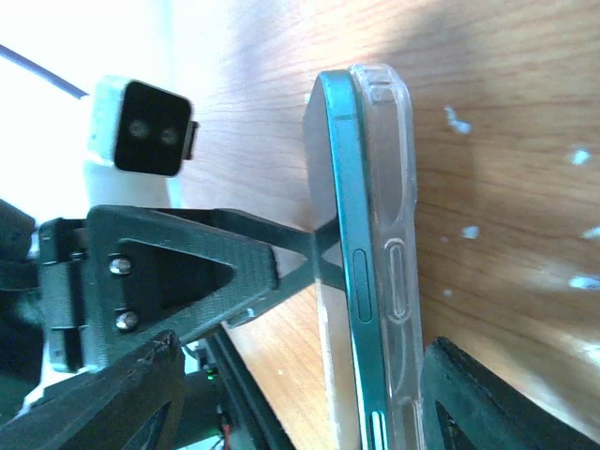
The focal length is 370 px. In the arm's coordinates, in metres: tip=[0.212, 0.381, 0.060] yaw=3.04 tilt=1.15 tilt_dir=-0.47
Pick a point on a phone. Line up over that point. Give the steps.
Phone: pixel (357, 117)
Spot straight below the gripper: (361, 334)
Gap right in the image ≈ -0.005 m
Gap up in the image ≈ 0.060 m
Image right, in the arm's axes = (cos(yaw), sin(yaw)) = (cos(3.04), sin(3.04)) = (-0.995, 0.101)
Image up, in the arm's axes = (-sin(yaw), cos(yaw)) = (-0.101, -0.995)
Move = gap right × image right + gap up × image up = -0.005 × (-0.995, 0.101) + 0.060 × (-0.101, -0.995) = (-0.001, -0.060) m
New position = tip + move = (0.212, 0.381) + (-0.001, -0.060) = (0.211, 0.321) m
Distance to move = √((-0.001)² + (-0.060)²) = 0.060 m
Already lined up (within 0.02 m)? 0.060 ≥ 0.02, so no
